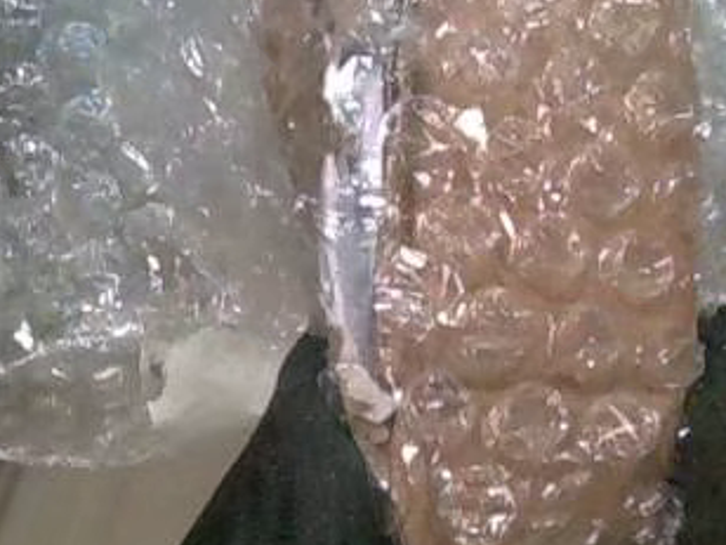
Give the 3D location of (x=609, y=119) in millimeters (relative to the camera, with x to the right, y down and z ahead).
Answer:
(20, -13, 78)

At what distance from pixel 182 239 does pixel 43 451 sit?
3.4 centimetres

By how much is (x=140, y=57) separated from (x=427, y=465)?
0.221 ft

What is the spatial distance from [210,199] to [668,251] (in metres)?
0.056

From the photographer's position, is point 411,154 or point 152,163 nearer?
point 411,154

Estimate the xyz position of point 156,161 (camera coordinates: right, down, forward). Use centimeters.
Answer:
(-2.4, -1.3, 11.7)

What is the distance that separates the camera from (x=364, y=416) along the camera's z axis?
2.97 inches

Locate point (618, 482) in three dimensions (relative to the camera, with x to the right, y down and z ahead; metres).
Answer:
(0.020, 0.017, 0.074)

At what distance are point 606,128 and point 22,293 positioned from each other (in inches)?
3.15

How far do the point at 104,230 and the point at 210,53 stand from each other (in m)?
0.027

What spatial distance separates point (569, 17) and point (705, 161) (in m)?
0.018

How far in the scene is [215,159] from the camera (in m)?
0.110

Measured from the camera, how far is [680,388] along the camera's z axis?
0.242ft

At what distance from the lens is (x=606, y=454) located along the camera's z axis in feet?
0.242

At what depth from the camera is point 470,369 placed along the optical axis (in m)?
0.074

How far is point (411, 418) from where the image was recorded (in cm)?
7.5

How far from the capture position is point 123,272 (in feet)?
0.393

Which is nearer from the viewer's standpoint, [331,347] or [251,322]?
[331,347]

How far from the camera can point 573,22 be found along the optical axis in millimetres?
81

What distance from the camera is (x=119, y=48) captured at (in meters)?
0.119
